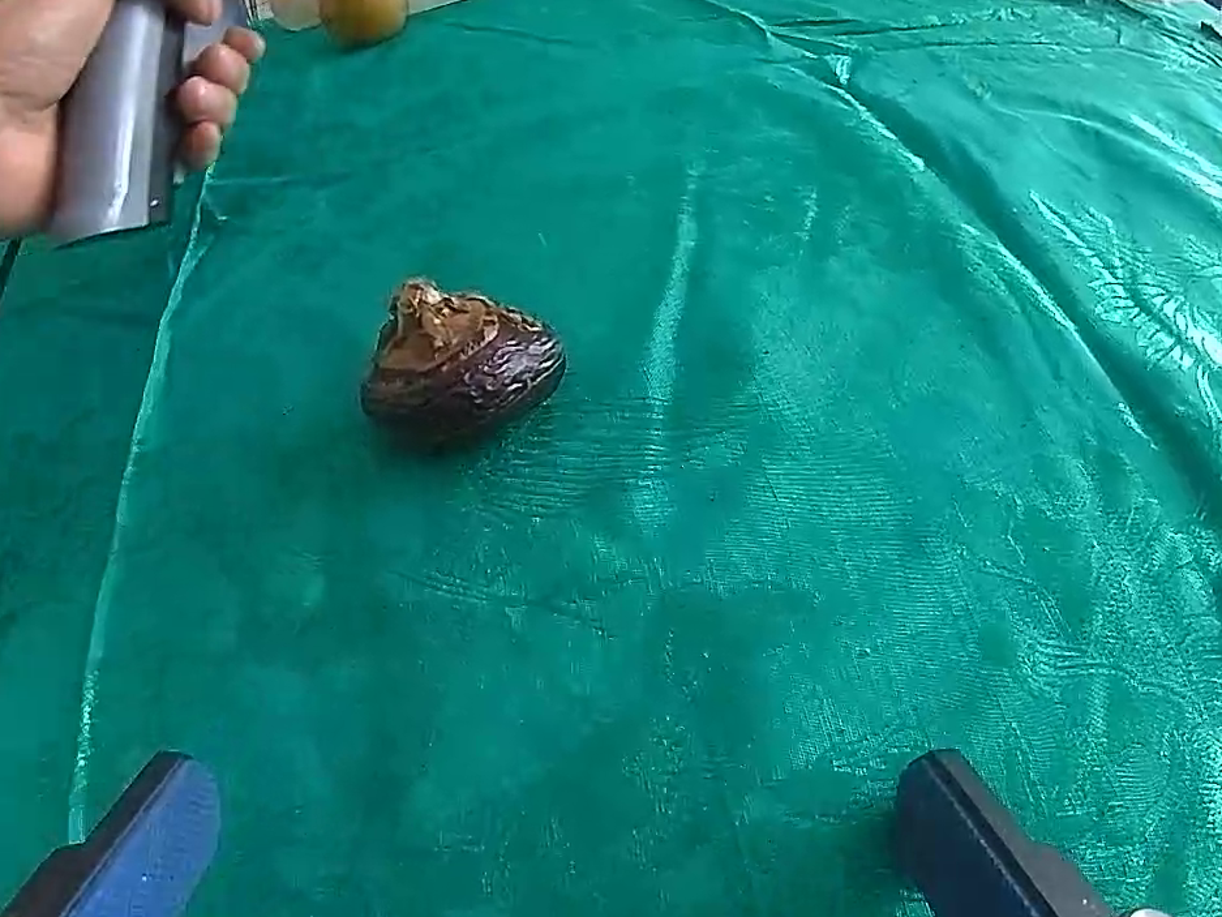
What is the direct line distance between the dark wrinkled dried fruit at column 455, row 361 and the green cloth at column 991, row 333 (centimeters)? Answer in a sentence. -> Going straight from the dark wrinkled dried fruit at column 455, row 361 to the green cloth at column 991, row 333 covers 12.2 cm.
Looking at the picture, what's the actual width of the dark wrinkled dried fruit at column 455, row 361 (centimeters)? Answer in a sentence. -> The dark wrinkled dried fruit at column 455, row 361 has a width of 3.6 cm.
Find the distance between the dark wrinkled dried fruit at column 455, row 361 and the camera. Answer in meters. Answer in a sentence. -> In this image, the depth of the dark wrinkled dried fruit at column 455, row 361 is roughly 0.148 m.
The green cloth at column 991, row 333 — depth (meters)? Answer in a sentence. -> From the lens, the green cloth at column 991, row 333 is about 0.163 m away.
